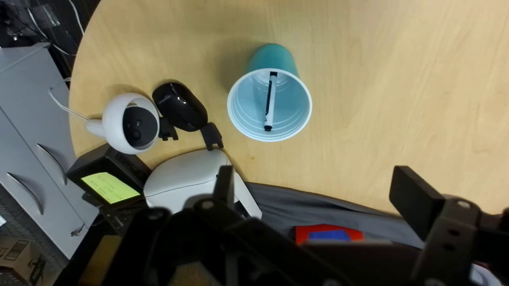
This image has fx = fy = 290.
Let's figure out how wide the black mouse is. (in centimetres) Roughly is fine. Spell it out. six centimetres
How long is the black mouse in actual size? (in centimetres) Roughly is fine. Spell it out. nine centimetres
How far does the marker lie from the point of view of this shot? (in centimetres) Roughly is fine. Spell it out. thirty-eight centimetres
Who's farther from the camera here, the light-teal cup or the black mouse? the black mouse
